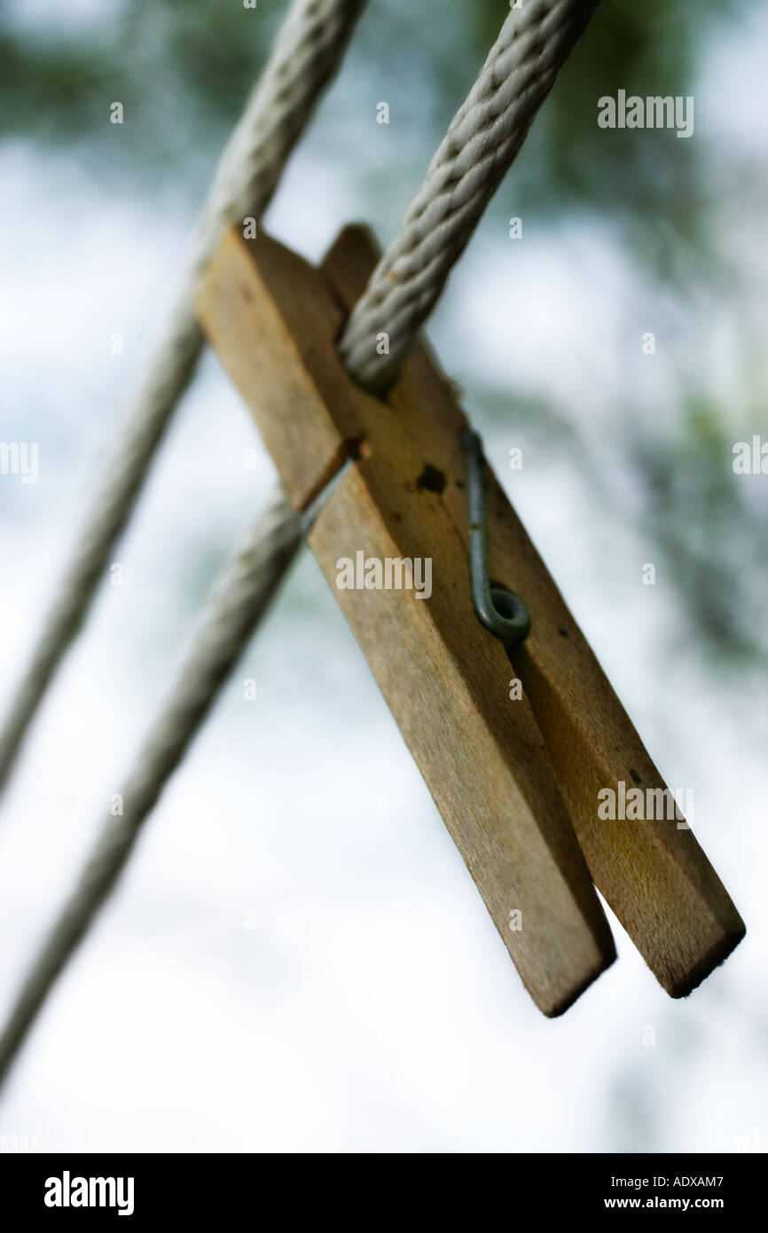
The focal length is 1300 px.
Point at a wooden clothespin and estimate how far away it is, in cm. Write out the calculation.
Position in the image: (450, 653)
Opposite edges: (234, 233), (672, 992)
Span in pixels = √((672 - 234)² + (992 - 233)²) = 876 px
Physical span ≈ 8.0 cm
Depth = focal length × physical span / span in pixels = 1300 × 8.0 / 876 = 11.9 cm
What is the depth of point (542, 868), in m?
0.107
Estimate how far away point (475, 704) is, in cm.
11.2
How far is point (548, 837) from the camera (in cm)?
10.7
